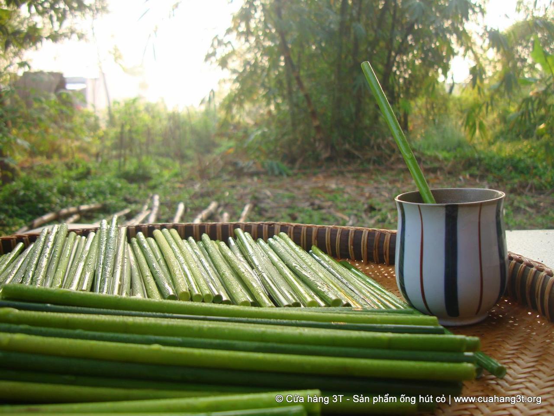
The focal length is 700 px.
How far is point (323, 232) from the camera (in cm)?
57.3
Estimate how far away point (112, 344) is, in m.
0.335
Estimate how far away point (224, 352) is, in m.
0.337
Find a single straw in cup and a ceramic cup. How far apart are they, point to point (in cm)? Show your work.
Single straw in cup: pixel (398, 134), depth ≈ 43.8 cm
Ceramic cup: pixel (451, 253), depth ≈ 42.0 cm
Gap in the image plane ≈ 7.9 cm
Depth gap = 43.8 - 42.0 = 1.8 cm
Distance = √(gap in the image plane² + depth gap²) = √(7.9² + 1.8²) = 8.1 cm
